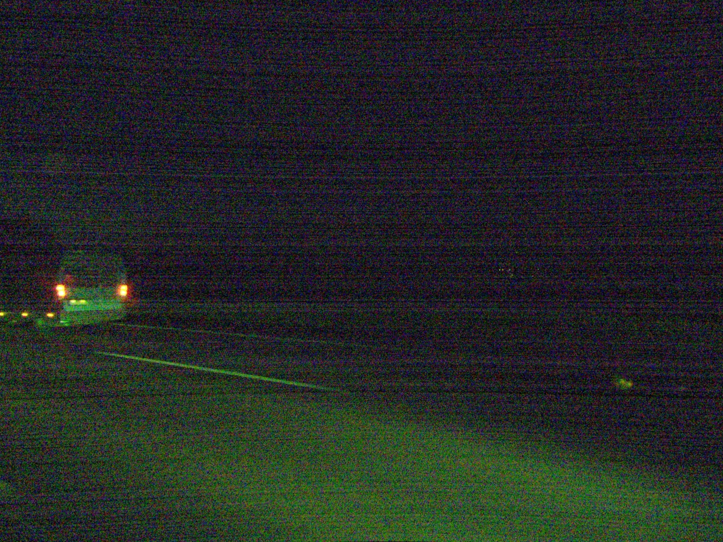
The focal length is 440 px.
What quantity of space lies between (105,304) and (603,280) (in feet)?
75.6

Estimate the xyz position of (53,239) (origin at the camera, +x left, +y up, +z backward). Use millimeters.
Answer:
(27418, 2738, -41404)

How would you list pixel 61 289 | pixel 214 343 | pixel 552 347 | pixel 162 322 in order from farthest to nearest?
1. pixel 162 322
2. pixel 61 289
3. pixel 214 343
4. pixel 552 347

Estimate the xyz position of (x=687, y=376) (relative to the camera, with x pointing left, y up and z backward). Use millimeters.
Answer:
(-5396, -1674, -7030)

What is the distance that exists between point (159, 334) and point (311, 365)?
7.17 metres

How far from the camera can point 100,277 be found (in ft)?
44.0

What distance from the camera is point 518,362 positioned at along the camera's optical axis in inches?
330

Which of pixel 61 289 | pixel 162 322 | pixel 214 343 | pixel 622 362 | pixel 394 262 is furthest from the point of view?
pixel 394 262

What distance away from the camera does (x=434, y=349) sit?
10.1 m

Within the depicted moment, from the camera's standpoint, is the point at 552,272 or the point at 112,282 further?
the point at 552,272

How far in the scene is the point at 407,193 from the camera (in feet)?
142

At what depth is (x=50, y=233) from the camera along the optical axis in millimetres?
44386

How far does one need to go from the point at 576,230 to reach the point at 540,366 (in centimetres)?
1986

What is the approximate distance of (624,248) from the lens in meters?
21.6

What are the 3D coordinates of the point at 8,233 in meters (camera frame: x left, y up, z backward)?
(32.45, 3.35, -42.88)

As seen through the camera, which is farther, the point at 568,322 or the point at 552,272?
the point at 552,272

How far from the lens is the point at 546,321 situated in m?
11.8

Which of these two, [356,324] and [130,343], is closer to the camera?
[130,343]

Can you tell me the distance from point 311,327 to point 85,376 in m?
8.41

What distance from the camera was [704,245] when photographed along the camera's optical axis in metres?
23.4

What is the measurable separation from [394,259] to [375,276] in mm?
28510

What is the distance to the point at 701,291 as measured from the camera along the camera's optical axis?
72.4 ft

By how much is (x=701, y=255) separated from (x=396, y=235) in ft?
80.7
